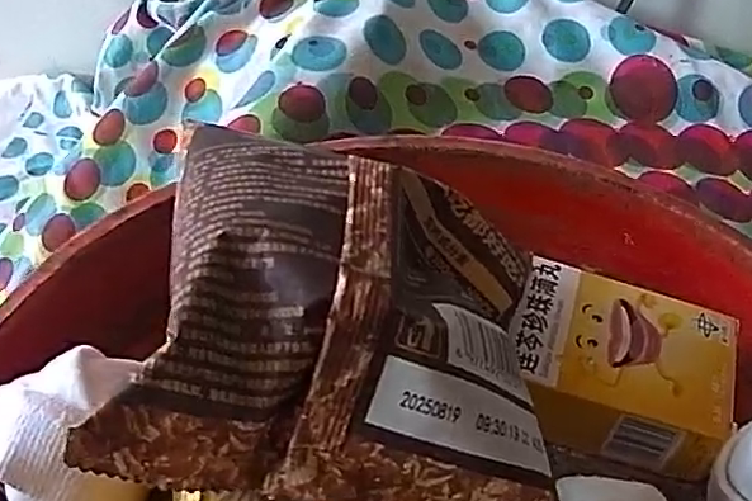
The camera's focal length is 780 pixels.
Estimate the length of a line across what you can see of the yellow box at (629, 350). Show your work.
True size ~ 5.8 cm
Edges: (597, 456), (647, 291)
Apparent size = sqrt((647 - 597)**2 + (456 - 291)**2) = 172 px
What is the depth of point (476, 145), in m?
0.283
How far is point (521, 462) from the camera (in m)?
0.173
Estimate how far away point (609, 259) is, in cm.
29.7
